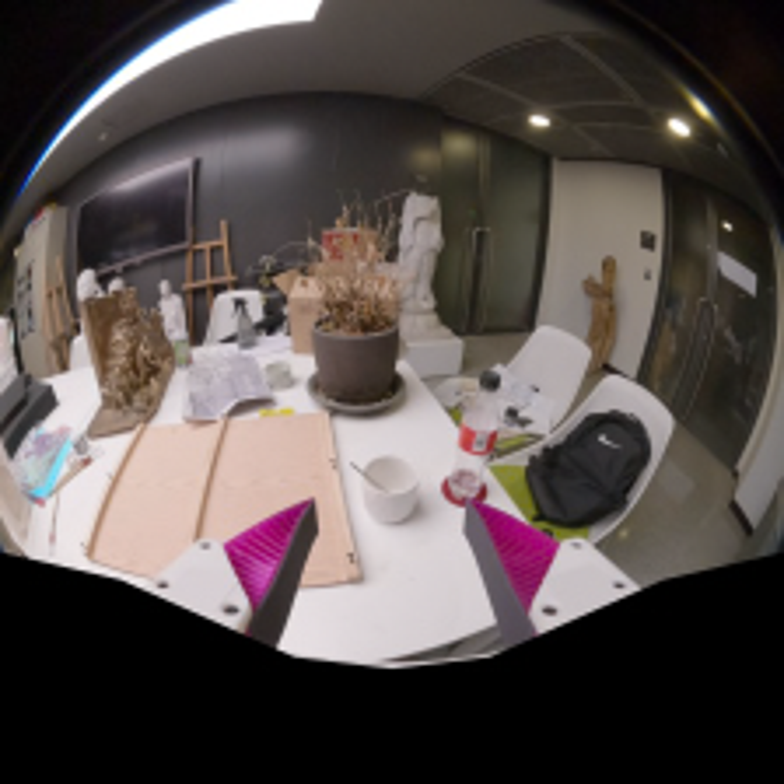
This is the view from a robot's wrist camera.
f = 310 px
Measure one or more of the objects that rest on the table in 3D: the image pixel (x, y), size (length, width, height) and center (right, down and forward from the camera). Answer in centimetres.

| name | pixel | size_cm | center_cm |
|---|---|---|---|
| white cup | [393, 491] | [9.1, 8.8, 8.8] | [0.0, 16.7, 49.1] |

